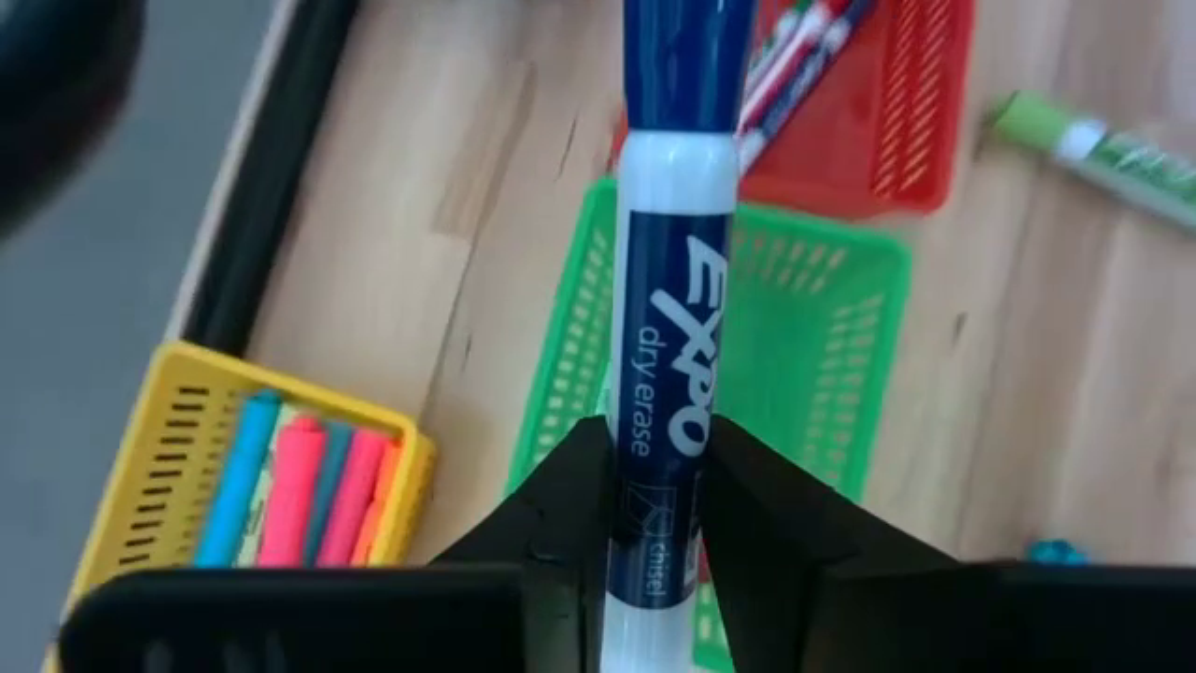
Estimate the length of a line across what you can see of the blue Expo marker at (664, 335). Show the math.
Actual size: about 1.5 cm
Endpoints: (611, 333), (719, 338)
Size in pixels = sqrt((719 - 611)^2 + (338 - 333)^2) = 108 px
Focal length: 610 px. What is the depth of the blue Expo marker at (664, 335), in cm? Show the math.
Distance from the camera = focal length * actual size / size in pixels = 610 * 1.5 / 108 = 8.5 cm
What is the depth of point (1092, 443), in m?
0.24
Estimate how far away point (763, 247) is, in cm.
23.0
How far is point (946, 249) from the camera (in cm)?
25.4
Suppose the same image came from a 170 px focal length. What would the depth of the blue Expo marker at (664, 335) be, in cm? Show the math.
Distance from the camera = focal length * actual size / size in pixels = 170 * 1.5 / 108 = 2.4 cm
